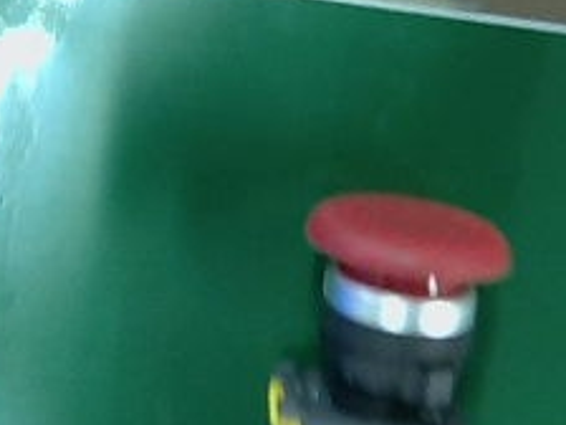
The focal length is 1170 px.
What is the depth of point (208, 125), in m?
0.242
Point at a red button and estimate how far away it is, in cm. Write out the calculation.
Position in the image: (403, 244)
Edge pixels: (308, 220), (509, 270)
Size in pixels = sqrt((509 - 308)^2 + (270 - 220)^2) = 207 px
Physical size: about 4.2 cm
Depth = focal length * physical size / size in pixels = 1170 * 4.2 / 207 = 23.7 cm
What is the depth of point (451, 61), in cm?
24.1
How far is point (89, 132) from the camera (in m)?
0.241
